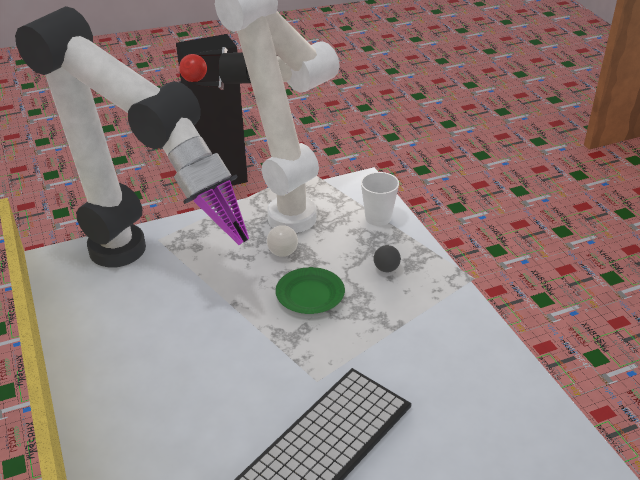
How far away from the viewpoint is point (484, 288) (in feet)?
9.12

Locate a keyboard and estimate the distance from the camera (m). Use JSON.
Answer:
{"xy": [331, 433], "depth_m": 1.320}

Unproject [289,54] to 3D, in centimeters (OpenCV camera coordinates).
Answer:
(-6.3, -38.6, 165.1)

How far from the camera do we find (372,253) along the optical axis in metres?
1.71

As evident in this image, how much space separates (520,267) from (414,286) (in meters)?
1.35

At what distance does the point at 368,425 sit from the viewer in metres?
1.33

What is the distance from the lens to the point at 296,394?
140.4 centimetres

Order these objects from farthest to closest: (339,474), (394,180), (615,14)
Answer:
(615,14) > (394,180) > (339,474)

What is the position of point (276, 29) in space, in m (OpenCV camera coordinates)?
(-0.088, -0.424, 1.597)

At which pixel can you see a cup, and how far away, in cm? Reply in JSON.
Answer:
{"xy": [379, 203], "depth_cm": 173.4}

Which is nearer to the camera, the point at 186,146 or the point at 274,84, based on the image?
the point at 186,146

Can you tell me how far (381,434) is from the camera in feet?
4.33

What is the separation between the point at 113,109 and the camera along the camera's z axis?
3803 mm

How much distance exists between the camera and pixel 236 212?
147.4 cm

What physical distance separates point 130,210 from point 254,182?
1.67m

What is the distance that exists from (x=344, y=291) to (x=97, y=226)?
52.1cm

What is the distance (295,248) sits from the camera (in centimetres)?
168.5

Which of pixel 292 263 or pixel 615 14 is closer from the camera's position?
pixel 292 263

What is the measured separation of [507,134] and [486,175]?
362 mm
